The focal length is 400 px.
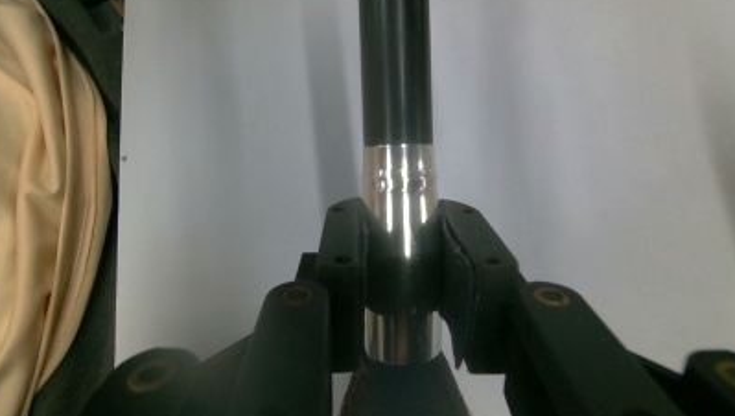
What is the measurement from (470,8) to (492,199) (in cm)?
9.2

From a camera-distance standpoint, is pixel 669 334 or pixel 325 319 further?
pixel 669 334

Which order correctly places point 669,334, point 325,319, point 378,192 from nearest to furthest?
point 325,319 < point 378,192 < point 669,334

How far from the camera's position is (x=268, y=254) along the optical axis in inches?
6.94

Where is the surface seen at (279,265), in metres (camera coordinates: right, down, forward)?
(-0.039, 0.025, 0.176)

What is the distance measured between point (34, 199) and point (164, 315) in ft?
0.350

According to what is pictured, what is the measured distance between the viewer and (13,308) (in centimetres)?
20.2

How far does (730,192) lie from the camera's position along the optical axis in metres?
0.173

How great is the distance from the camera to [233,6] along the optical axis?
194 mm

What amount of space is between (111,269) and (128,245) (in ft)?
0.237

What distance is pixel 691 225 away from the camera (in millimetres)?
171

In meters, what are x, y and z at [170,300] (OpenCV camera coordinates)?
(-0.087, 0.041, 0.175)

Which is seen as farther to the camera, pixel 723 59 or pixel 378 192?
pixel 723 59

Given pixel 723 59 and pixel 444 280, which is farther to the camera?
pixel 723 59

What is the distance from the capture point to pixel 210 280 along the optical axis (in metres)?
0.176

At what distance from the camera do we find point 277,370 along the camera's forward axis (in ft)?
0.173

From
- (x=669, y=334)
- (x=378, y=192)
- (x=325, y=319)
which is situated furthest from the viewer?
(x=669, y=334)

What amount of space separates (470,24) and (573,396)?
17.8 cm

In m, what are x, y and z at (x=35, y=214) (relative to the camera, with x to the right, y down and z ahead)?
(-0.175, 0.003, 0.207)

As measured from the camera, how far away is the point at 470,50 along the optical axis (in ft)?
0.610

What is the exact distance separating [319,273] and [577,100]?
16.1 centimetres

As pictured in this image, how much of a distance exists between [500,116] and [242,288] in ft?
0.453

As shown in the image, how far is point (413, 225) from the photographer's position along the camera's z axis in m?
0.087
